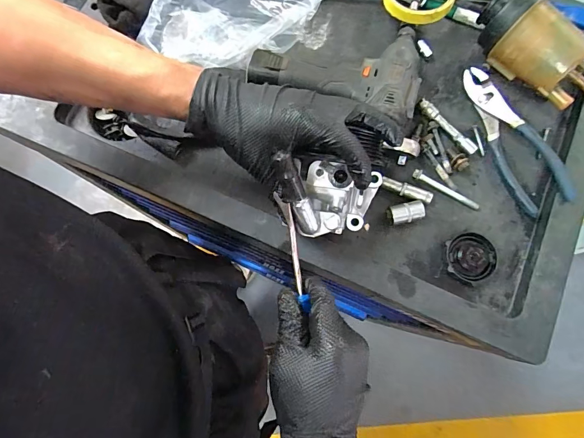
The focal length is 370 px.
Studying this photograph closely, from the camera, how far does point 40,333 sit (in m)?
0.202

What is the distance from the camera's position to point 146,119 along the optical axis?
1.471 feet

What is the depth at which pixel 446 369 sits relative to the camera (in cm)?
125.7

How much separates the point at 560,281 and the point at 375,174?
0.244 metres

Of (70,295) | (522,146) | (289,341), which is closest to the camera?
(70,295)

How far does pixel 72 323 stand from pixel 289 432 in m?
0.170

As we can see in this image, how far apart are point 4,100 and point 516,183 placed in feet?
2.062

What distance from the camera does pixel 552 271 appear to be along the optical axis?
1.354 ft

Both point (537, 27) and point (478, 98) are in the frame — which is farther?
point (478, 98)

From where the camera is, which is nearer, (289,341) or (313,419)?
(313,419)

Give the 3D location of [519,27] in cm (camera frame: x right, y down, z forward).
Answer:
(26.1, -22.0, 41.9)

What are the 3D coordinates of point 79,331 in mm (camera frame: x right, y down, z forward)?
(-129, 68, 224)

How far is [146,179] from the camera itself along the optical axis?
1.407 feet

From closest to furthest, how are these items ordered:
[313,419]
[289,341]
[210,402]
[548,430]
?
[313,419] < [289,341] < [210,402] < [548,430]

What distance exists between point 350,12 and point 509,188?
0.315 m

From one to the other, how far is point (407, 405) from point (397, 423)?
6.8cm

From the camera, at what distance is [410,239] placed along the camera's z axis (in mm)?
438

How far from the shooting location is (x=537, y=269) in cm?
40.7

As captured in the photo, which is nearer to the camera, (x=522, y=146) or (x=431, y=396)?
(x=522, y=146)

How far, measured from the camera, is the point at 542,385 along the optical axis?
1.183 meters

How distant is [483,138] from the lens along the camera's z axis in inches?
18.26

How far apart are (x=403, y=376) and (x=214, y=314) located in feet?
3.459

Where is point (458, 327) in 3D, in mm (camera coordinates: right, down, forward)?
(177, 116, 392)
